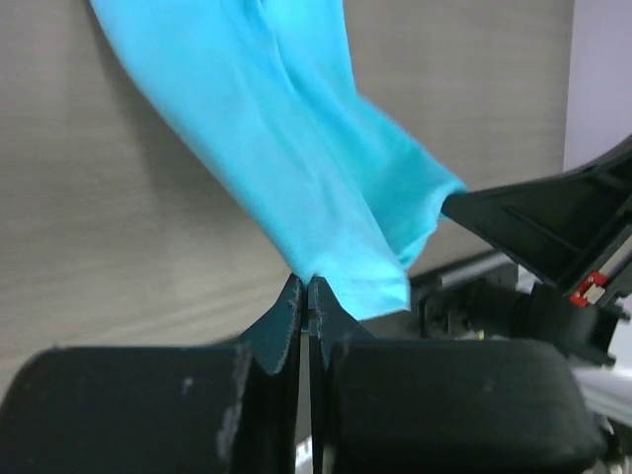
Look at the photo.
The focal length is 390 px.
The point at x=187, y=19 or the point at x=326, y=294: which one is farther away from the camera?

the point at x=187, y=19

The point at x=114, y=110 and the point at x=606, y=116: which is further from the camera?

the point at x=606, y=116

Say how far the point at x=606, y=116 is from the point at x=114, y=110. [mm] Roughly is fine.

681 mm

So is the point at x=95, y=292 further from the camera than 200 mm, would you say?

yes

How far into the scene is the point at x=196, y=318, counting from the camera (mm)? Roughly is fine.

283 mm

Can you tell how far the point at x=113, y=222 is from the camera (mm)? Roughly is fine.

244 mm

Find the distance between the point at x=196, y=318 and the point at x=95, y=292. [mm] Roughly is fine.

70 mm

